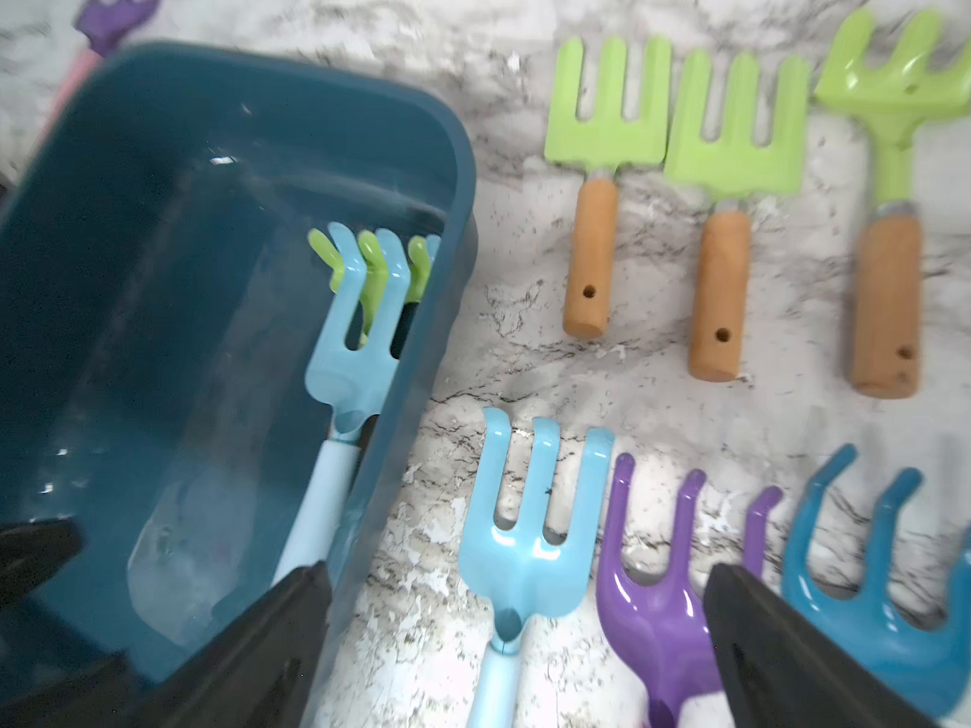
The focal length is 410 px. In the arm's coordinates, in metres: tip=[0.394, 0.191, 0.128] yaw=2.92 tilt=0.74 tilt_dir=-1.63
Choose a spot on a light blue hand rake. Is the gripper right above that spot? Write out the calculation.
Light blue hand rake: pixel (529, 574)
Going straight down, the gripper lands at: (539, 534)
Offset right in the image: about -0.005 m
Offset up in the image: about -0.017 m
Image right, in the arm's axes = (cos(yaw), sin(yaw)) = (cos(2.92), sin(2.92)) = (-0.976, 0.220)
Image up, in the arm's axes = (-sin(yaw), cos(yaw)) = (-0.220, -0.976)
Move = offset right * image right + offset up * image up = -0.005 * (-0.976, 0.220) + (-0.017) * (-0.220, -0.976) = (0.009, 0.015) m
New position = tip + move = (0.394, 0.191) + (0.009, 0.015) = (0.403, 0.206) m
Length of the move = sqrt(0.009^2 + 0.015^2) = 0.017 m
Lined up (within 0.02 m)? 0.017 < 0.02, so yes
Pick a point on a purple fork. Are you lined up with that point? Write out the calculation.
Purple fork: pixel (655, 628)
Going straight down, the gripper lands at: (539, 534)
Offset right in the image: about 0.052 m
Offset up in the image: about -0.035 m
Image right, in the arm's axes = (cos(yaw), sin(yaw)) = (cos(2.92), sin(2.92)) = (-0.976, 0.220)
Image up, in the arm's axes = (-sin(yaw), cos(yaw)) = (-0.220, -0.976)
Move = offset right * image right + offset up * image up = 0.052 * (-0.976, 0.220) + (-0.035) * (-0.220, -0.976) = (-0.043, 0.046) m
New position = tip + move = (0.394, 0.191) + (-0.043, 0.046) = (0.351, 0.237) m
Length of the move = sqrt((-0.043)^2 + 0.046^2) = 0.063 m
Lined up (within 0.02 m)? 0.063 >= 0.02, so no
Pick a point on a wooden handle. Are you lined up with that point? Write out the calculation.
Wooden handle: pixel (594, 236)
Going straight down, the gripper lands at: (539, 534)
Offset right in the image: about 0.030 m
Offset up in the image: about 0.138 m
Image right, in the arm's axes = (cos(yaw), sin(yaw)) = (cos(2.92), sin(2.92)) = (-0.976, 0.220)
Image up, in the arm's axes = (-sin(yaw), cos(yaw)) = (-0.220, -0.976)
Move = offset right * image right + offset up * image up = 0.030 * (-0.976, 0.220) + 0.138 * (-0.220, -0.976) = (-0.060, -0.128) m
New position = tip + move = (0.394, 0.191) + (-0.060, -0.128) = (0.334, 0.063) m
Length of the move = sqrt((-0.060)^2 + (-0.128)^2) = 0.141 m
Lined up (within 0.02 m)? 0.141 >= 0.02, so no
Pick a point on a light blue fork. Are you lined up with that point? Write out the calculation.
Light blue fork: pixel (347, 377)
Going straight down, the gripper lands at: (539, 534)
Offset right in the image: about -0.095 m
Offset up in the image: about 0.070 m
Image right, in the arm's axes = (cos(yaw), sin(yaw)) = (cos(2.92), sin(2.92)) = (-0.976, 0.220)
Image up, in the arm's axes = (-sin(yaw), cos(yaw)) = (-0.220, -0.976)
Move = offset right * image right + offset up * image up = -0.095 * (-0.976, 0.220) + 0.070 * (-0.220, -0.976) = (0.077, -0.089) m
New position = tip + move = (0.394, 0.191) + (0.077, -0.089) = (0.471, 0.102) m
Length of the move = sqrt(0.077^2 + (-0.089)^2) = 0.118 m
Lined up (within 0.02 m)? 0.118 >= 0.02, so no
